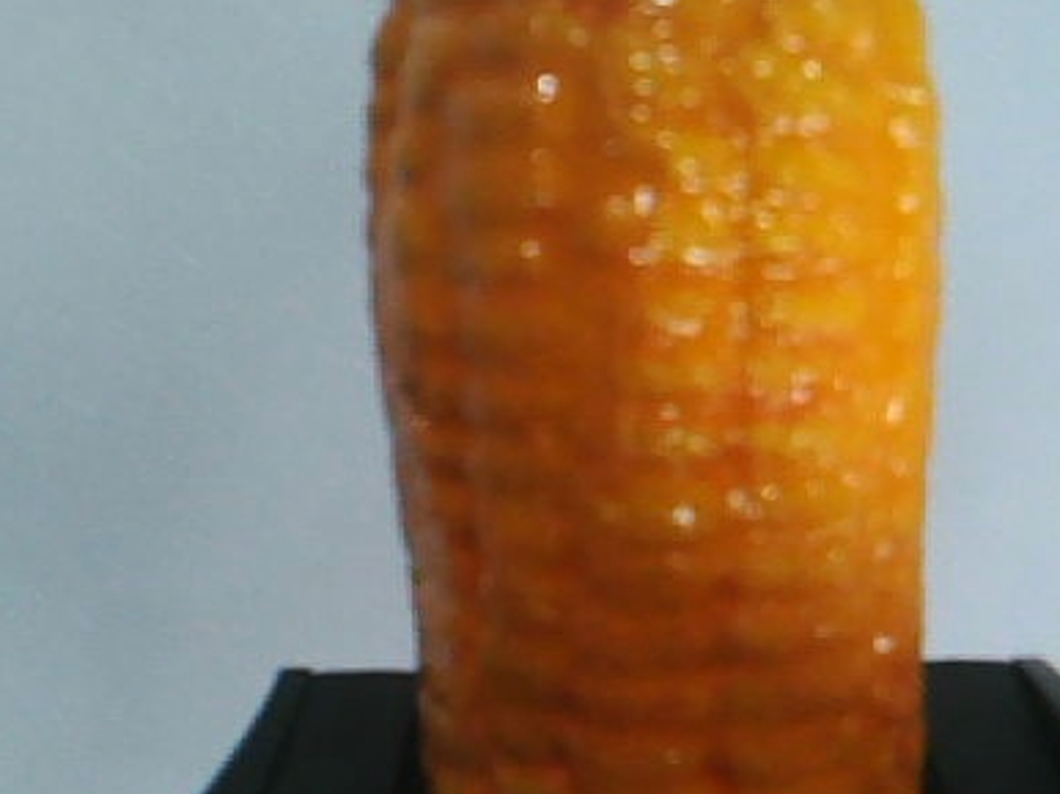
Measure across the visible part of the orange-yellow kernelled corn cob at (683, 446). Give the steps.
True size ≈ 3.7 cm
Edge pixels: (396, 446), (926, 446)
Apparent size = 926 - 396 = 530 px
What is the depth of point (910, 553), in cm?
9.5
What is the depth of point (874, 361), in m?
0.087
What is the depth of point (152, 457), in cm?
19.4
